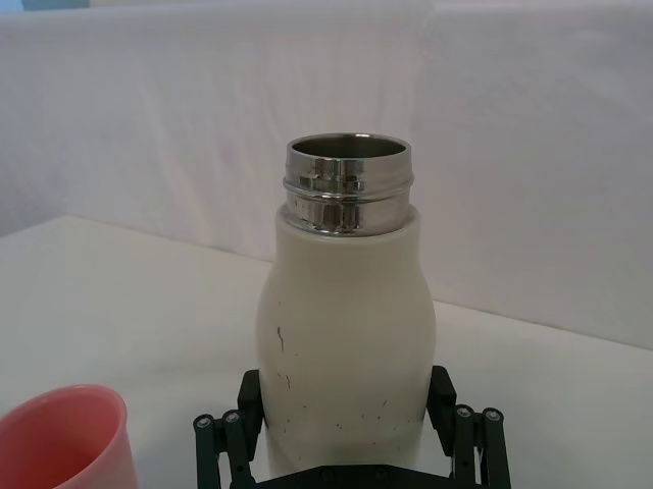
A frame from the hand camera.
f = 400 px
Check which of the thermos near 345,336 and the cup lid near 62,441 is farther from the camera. The cup lid, it's more distant.
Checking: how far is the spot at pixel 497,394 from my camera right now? Depth: 32.5 cm.
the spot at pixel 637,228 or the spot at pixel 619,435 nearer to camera Pretty sure it's the spot at pixel 619,435.
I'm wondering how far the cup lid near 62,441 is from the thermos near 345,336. They're about 20.1 cm apart.
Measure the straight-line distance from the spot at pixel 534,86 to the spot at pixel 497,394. The distance is about 25.1 cm.
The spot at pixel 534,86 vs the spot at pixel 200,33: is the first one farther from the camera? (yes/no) no
